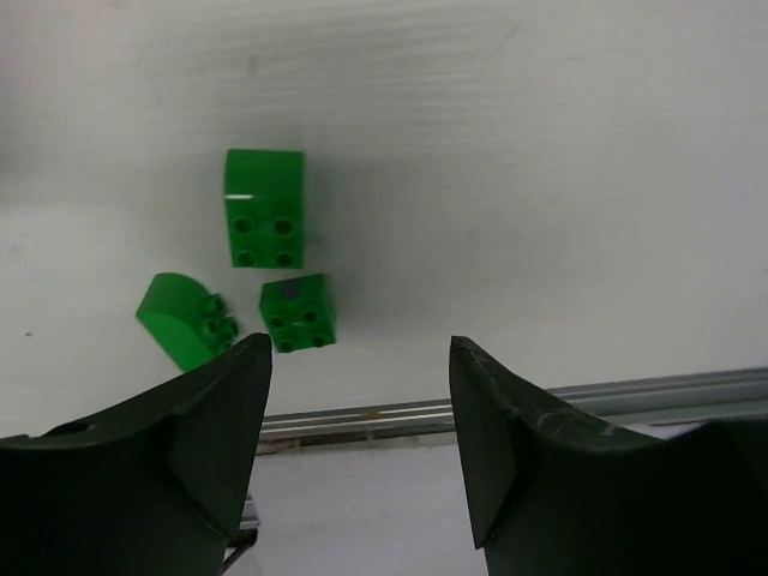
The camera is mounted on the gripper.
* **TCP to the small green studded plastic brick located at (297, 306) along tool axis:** 6 cm
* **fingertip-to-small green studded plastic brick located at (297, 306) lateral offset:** left 3 cm
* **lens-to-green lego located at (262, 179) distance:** 19 cm
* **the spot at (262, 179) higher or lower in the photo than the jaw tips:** higher
